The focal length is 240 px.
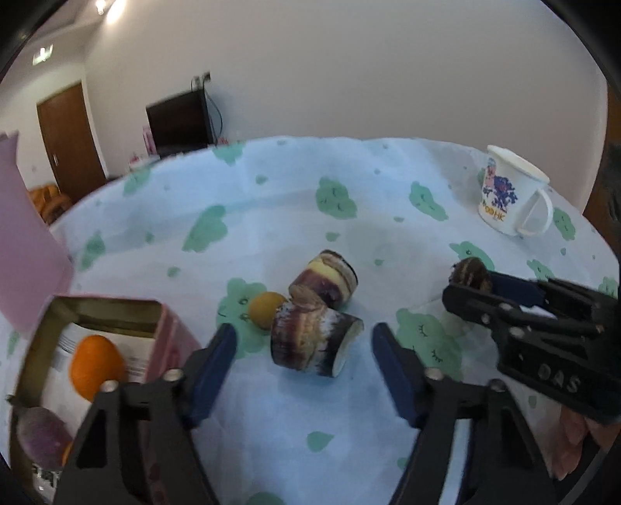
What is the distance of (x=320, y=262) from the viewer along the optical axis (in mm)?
152

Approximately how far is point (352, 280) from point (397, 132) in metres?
1.161

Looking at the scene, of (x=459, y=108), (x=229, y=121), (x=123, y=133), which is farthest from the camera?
(x=123, y=133)

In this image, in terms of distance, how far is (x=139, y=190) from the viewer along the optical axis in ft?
0.777

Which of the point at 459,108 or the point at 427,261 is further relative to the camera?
the point at 459,108

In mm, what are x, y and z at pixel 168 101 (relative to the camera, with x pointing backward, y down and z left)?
(-1235, -1225, 1013)

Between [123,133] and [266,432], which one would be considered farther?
[123,133]

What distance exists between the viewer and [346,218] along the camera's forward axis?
0.243 metres

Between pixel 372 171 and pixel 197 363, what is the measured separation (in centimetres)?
27.5

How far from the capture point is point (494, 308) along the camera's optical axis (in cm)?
9.5

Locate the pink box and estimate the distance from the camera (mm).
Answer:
(174, 326), 112 mm

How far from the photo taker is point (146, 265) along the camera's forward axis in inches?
8.03

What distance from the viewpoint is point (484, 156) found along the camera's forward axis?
0.299 m

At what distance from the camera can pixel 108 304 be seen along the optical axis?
0.394 ft

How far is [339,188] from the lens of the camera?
26.8 centimetres

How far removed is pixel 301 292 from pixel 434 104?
1192 mm

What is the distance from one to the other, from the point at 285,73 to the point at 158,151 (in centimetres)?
136.2

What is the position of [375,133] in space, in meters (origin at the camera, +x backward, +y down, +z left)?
(-1.045, -0.680, -0.363)
